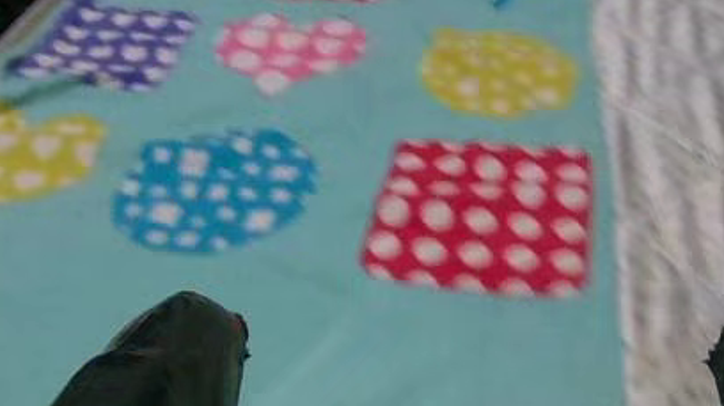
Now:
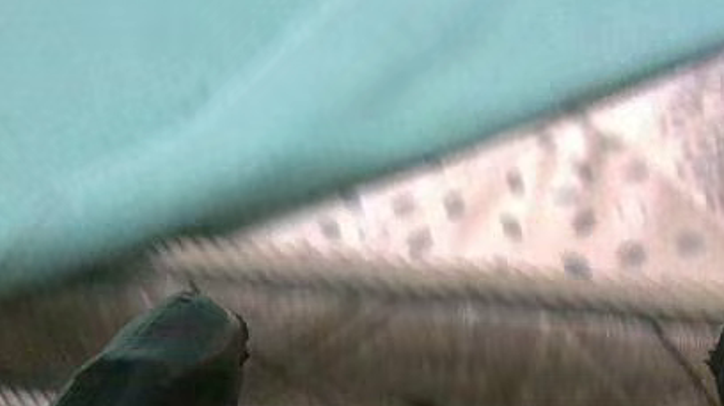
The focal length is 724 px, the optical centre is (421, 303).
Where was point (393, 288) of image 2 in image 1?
out of view
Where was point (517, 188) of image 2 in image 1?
out of view
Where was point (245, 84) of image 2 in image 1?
out of view
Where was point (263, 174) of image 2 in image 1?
out of view
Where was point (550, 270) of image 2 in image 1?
out of view
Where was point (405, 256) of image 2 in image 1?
out of view
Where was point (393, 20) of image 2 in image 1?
[332, 399]
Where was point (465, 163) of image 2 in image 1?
out of view
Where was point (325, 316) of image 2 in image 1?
out of view
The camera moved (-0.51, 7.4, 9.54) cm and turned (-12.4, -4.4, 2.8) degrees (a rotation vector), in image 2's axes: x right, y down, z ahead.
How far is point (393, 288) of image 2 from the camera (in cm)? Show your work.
Same point in image 1: out of view, so can't triangulate
Depth by eye ≈ 21.1 cm
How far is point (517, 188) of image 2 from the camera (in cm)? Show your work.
Same point in image 1: out of view, so can't triangulate
Depth by eye ≈ 22.4 cm
